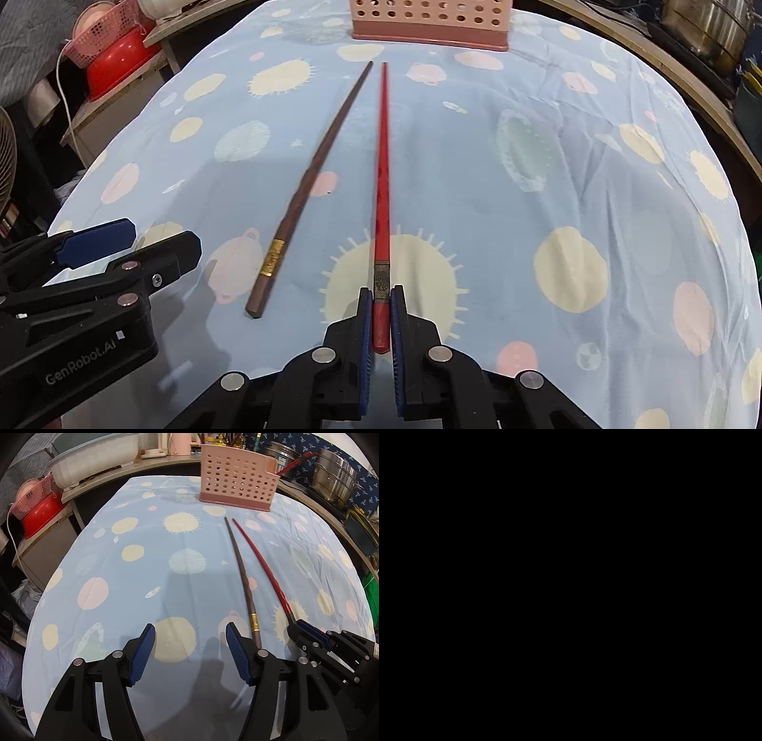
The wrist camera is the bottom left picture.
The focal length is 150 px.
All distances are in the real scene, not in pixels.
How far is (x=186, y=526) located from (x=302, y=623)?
226 mm

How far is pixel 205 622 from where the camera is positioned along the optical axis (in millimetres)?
144

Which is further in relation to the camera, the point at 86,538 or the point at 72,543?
the point at 72,543

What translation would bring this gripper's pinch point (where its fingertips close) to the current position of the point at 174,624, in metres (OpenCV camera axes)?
(-0.015, 0.002, 0.011)

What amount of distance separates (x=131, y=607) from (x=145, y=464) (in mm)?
574

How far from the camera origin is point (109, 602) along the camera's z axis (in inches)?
5.90

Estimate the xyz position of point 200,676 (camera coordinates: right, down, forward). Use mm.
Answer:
(10, 80, 113)

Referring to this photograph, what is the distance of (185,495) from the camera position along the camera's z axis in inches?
12.36

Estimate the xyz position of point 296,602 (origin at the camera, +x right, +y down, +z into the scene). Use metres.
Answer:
(0.144, 0.021, 0.158)

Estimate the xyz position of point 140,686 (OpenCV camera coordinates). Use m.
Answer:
(-0.044, 0.089, 0.103)

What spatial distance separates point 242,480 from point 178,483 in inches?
8.04

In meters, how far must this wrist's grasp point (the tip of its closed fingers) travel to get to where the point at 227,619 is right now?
0.043

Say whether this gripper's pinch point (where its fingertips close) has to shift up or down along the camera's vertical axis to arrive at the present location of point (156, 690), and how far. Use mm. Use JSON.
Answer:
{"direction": "down", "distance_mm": 57}

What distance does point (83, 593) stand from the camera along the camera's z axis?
5.99 inches

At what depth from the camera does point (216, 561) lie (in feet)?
0.629

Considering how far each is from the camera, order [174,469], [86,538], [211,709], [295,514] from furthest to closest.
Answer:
[174,469] → [295,514] → [86,538] → [211,709]

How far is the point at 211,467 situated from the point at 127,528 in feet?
0.711

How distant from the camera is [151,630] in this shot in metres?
0.112

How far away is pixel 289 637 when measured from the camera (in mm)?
133

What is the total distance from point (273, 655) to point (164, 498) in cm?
36.2

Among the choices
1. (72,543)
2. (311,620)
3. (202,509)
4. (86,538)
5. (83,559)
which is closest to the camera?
(311,620)

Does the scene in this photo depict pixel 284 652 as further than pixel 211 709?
Yes

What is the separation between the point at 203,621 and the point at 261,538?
0.185 m

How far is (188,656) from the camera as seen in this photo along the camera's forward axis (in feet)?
0.404

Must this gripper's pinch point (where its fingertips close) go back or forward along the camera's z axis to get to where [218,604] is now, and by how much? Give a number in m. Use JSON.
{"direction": "forward", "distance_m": 0.026}

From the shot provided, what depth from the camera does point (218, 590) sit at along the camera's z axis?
16.6cm
